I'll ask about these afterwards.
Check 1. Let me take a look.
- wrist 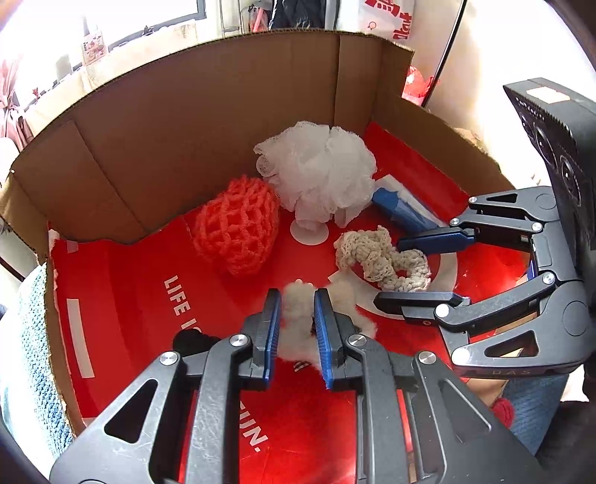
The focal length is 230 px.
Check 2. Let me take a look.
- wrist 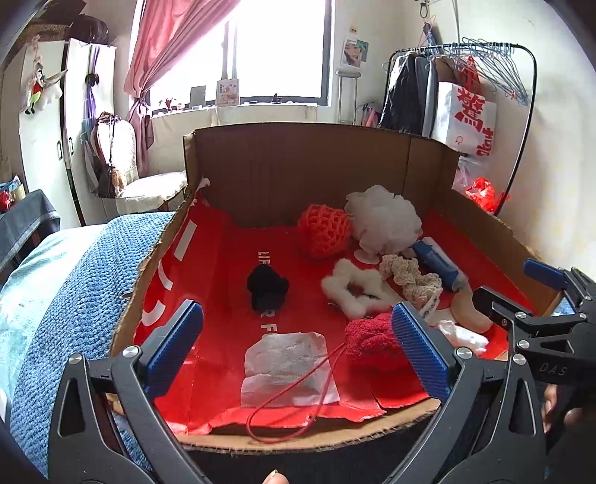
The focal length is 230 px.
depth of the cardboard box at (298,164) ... 269mm
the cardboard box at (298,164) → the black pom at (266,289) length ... 158mm
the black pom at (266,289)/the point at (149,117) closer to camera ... The black pom at (266,289)
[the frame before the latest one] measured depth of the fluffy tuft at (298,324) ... 124mm
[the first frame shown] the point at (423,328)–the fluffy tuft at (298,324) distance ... 97mm
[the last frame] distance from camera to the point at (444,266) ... 216mm
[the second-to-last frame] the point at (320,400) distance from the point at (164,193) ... 192mm
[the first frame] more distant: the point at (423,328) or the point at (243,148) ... The point at (243,148)
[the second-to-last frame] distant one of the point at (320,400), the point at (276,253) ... The point at (276,253)
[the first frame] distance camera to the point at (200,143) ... 153mm
